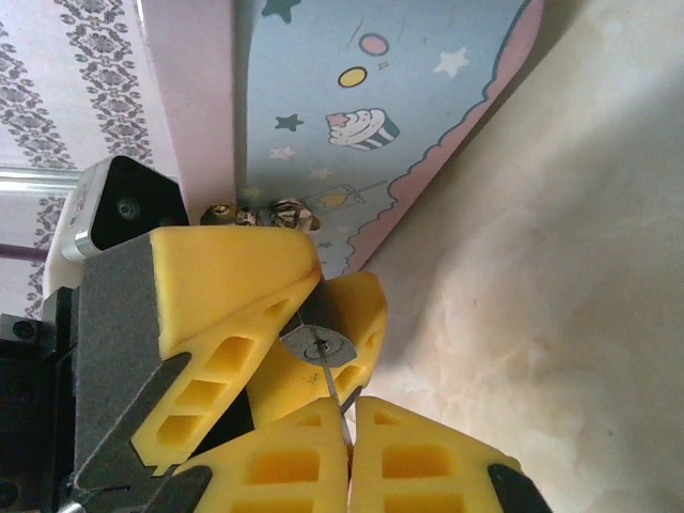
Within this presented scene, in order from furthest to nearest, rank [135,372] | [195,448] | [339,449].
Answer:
[195,448] → [135,372] → [339,449]

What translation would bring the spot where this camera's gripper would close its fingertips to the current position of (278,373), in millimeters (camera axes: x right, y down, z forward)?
(-21, 0, 40)

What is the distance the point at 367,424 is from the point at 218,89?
7.3cm

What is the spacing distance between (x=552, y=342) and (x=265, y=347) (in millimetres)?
67

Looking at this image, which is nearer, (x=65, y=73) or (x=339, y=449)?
(x=339, y=449)

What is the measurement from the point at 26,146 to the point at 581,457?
2.867 ft

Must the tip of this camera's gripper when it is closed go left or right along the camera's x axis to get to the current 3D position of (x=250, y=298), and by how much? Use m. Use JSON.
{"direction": "left", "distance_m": 0.021}

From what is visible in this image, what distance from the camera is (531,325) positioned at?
0.334 feet

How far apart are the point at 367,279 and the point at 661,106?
9.2 centimetres

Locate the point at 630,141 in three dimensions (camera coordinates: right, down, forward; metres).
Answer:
(0.054, -0.022, 0.078)

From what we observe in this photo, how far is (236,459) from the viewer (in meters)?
0.066

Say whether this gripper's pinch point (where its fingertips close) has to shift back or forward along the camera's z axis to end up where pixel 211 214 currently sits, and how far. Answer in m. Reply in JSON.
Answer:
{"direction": "forward", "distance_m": 0.031}

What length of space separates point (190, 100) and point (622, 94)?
8.6 cm

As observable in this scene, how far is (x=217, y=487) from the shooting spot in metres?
0.059

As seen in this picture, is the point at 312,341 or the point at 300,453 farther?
the point at 312,341

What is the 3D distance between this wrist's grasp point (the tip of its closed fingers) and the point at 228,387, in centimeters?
3.0

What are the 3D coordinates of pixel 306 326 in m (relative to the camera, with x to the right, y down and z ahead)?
(-0.009, 0.017, 0.109)

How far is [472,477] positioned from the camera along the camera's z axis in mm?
61

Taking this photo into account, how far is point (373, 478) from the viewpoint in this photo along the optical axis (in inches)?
2.39

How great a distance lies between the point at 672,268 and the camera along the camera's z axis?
0.071 meters

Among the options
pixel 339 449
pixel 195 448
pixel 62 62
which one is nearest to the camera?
pixel 339 449

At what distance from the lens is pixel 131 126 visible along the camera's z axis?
0.677 meters

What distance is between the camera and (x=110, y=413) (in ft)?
0.296

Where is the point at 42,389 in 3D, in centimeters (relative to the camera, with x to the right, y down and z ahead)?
(-9.6, 4.1, 13.3)

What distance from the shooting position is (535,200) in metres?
0.101

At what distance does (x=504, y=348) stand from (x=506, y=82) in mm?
66

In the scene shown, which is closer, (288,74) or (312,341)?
(288,74)
